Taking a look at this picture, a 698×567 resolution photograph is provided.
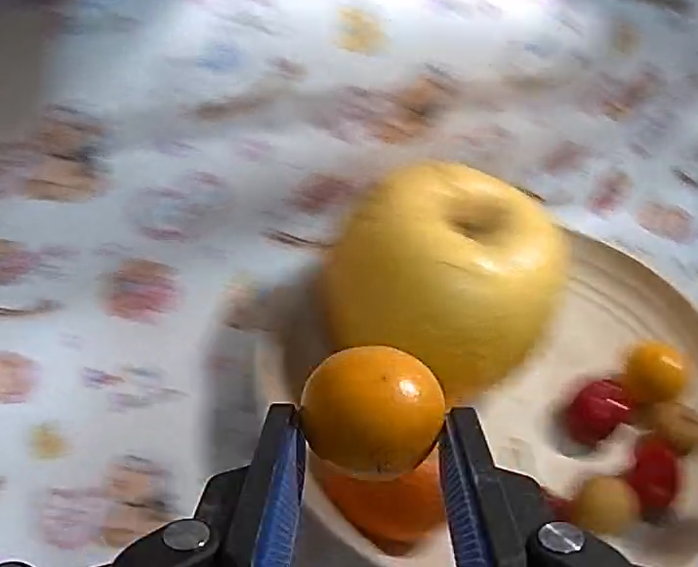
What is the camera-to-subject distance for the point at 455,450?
0.343 ft

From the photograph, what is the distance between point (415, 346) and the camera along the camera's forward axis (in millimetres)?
189

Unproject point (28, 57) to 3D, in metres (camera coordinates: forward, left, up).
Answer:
(0.155, 0.099, 0.068)

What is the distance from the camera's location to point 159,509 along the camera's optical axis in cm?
19.1

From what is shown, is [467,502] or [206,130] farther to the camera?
[206,130]

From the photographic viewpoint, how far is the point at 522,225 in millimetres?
199

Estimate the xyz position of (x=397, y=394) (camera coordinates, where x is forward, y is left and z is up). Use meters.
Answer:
(0.111, -0.009, -0.021)

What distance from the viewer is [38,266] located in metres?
0.206

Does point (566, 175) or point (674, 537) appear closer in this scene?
point (674, 537)

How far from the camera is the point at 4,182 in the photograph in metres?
0.177

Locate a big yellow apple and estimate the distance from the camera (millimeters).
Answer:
(447, 286), 182 millimeters

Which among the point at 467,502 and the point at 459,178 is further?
the point at 459,178

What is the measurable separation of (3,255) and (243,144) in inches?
3.90

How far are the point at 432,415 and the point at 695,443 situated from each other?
0.145 meters

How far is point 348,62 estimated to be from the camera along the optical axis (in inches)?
7.84

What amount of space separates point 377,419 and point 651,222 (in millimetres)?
317

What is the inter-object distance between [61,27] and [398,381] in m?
0.145

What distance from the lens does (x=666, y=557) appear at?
16.8 centimetres
